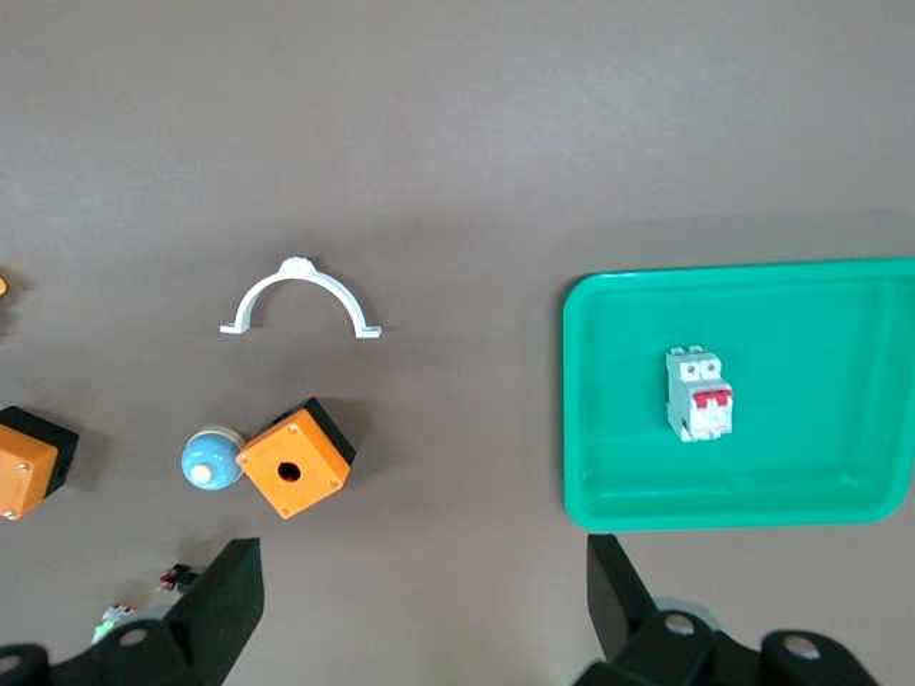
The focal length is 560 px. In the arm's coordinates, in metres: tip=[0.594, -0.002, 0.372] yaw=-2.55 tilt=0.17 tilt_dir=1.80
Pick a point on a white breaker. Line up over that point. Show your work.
White breaker: at (701, 396)
Spot straight below the gripper: (469, 299)
Gap right in the image ≈ 0.200 m
Gap up in the image ≈ -0.072 m
Image right, in the arm's axes = (cos(yaw), sin(yaw)) = (cos(-2.55), sin(-2.55)) = (-0.830, -0.558)
Image up, in the arm's axes = (-sin(yaw), cos(yaw)) = (0.558, -0.830)
Move = gap right × image right + gap up × image up = 0.200 × (-0.830, -0.558) + (-0.072) × (0.558, -0.830) = (-0.206, -0.052) m
Goal = tip + move = (0.594, -0.002) + (-0.206, -0.052) = (0.388, -0.054) m
Distance to move = √((-0.206)² + (-0.052)²) = 0.212 m
Lined up before the move (within 0.02 m)? 0.212 ≥ 0.02, so no
